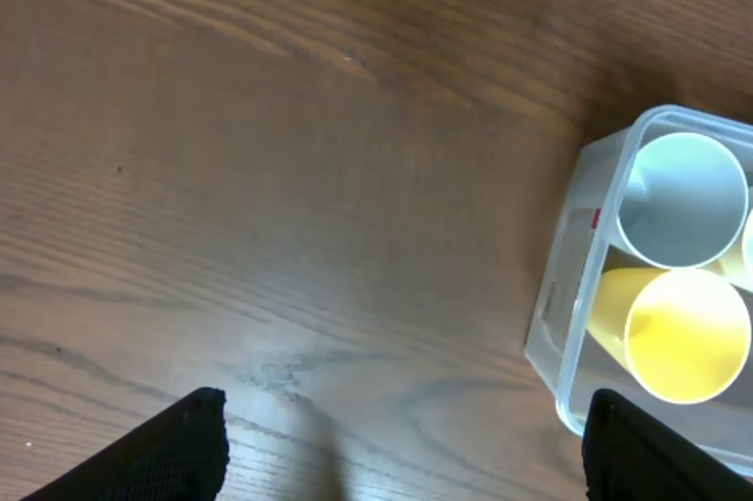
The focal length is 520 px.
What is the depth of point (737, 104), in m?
0.375
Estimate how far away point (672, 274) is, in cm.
28.9
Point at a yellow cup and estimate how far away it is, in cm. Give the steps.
Position in the image: (670, 317)
Opposite edges: (669, 271), (669, 402)
Size in the image = 402 - 271 = 131 px
Real size ≈ 7.5 cm
Depth = focal length · real size / size in the image = 520 · 7.5 / 131 = 29.8 cm
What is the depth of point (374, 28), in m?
0.353
